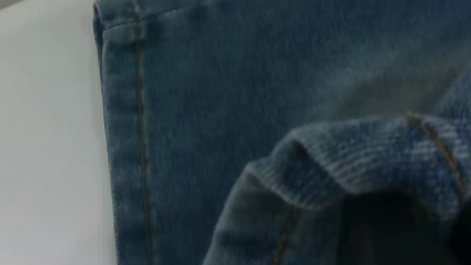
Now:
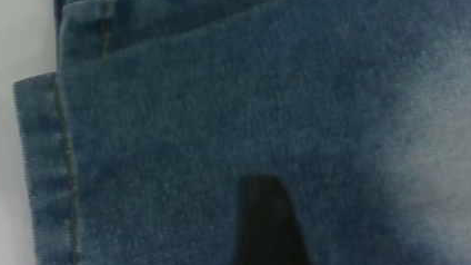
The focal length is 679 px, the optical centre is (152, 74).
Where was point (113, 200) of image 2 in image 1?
[157, 190]
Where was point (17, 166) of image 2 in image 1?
[73, 168]
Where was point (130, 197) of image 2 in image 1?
[171, 187]
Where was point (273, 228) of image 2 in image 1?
on the gripper
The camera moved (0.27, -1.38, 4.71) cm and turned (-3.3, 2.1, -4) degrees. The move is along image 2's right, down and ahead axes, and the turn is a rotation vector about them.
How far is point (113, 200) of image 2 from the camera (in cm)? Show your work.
Same point in image 1: (157, 190)
Lens distortion: small
Without the rotation = (157, 190) rotated by (3.3, -2.1, 4) degrees = (125, 149)
Parallax in y = 149 − 200 = -51 px
Pixels from centre = 149 − 74 = 75 px
Depth = (focal length × move down − pixels from centre × move ahead) ÷ parallax = (679 × (-1.38) − 75 × 4.71) ÷ (-51) = (-937.02 − 353.25) ÷ (-51) = -1290.27 ÷ (-51) = 25.3 cm
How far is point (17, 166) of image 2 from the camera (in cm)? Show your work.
Same point in image 1: (73, 168)
Lens distortion: small
Without the rotation = (73, 168) rotated by (3.3, -2.1, 4) degrees = (43, 122)
Parallax in y = 122 − 166 = -44 px
Pixels from centre = 122 − 74 = 48 px
Depth = (focal length × move down − pixels from centre × move ahead) ÷ parallax = (679 × (-1.38) − 48 × 4.71) ÷ (-44) = (-937.02 − 226.08) ÷ (-44) = -1163.1 ÷ (-44) = 26.4 cm
